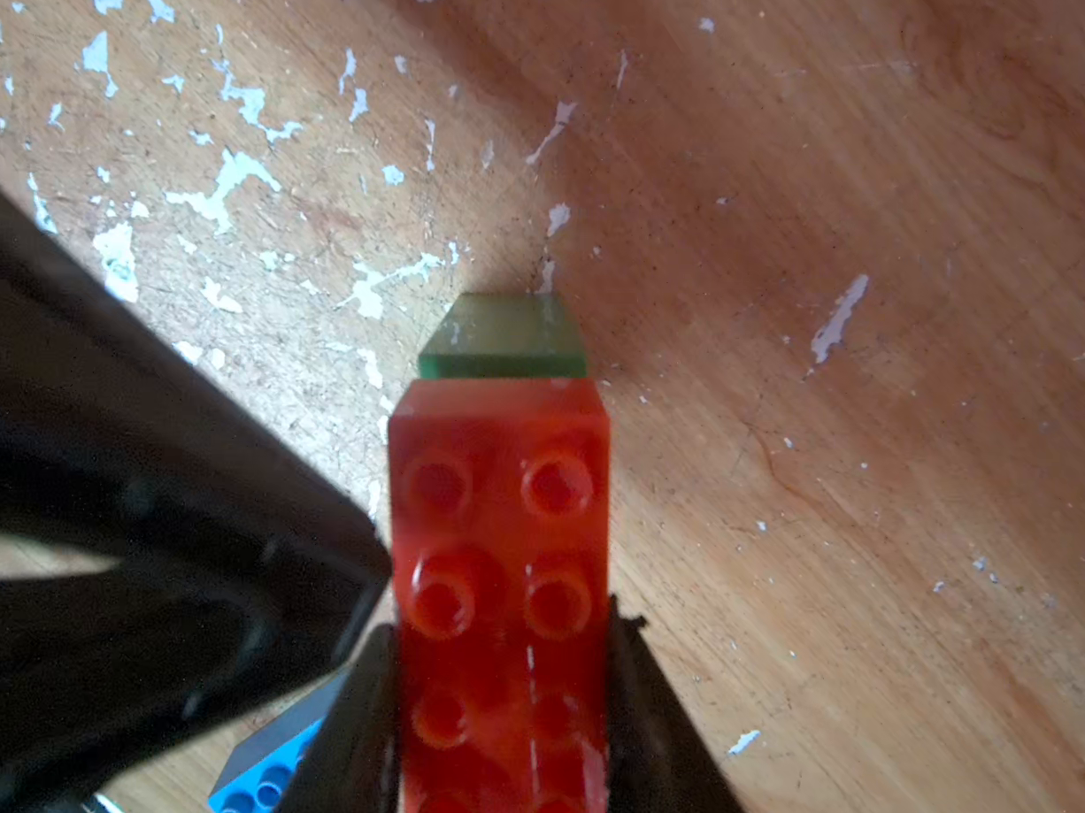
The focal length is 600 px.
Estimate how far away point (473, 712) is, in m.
0.084
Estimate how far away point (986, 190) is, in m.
0.173
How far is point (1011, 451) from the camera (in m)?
0.184
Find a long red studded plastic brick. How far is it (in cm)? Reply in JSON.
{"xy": [496, 448], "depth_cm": 8.2}
